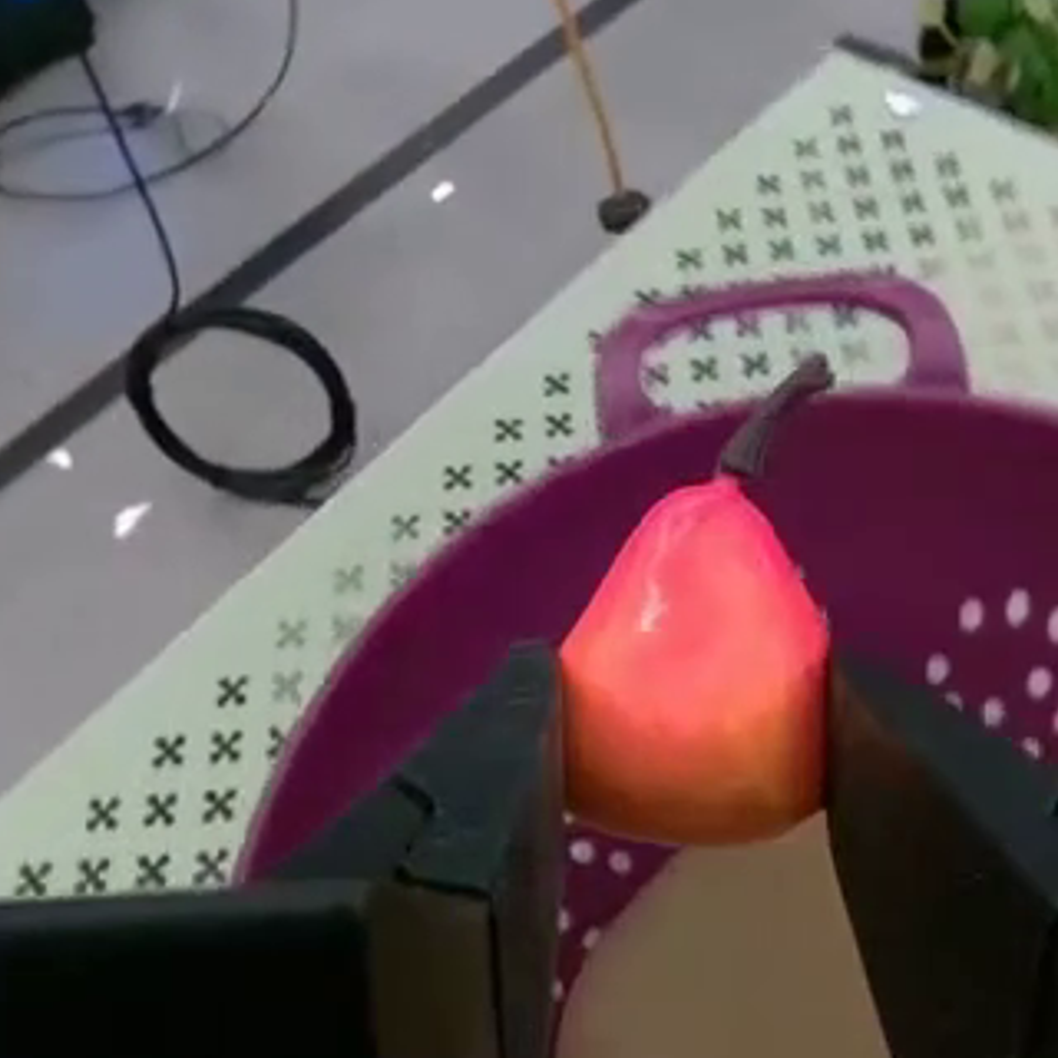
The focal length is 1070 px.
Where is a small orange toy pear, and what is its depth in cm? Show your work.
Position in the image: (695, 649)
Opposite edges: (594, 597), (812, 601)
Span in the image = √((812 − 594)² + (601 − 597)²) = 218 px
True span ≈ 2.2 cm
Distance from the camera = focal length × true span / span in the image = 1070 × 2.2 / 218 = 10.8 cm
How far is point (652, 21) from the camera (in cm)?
186.5
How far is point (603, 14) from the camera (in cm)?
189.7
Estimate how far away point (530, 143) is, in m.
1.754
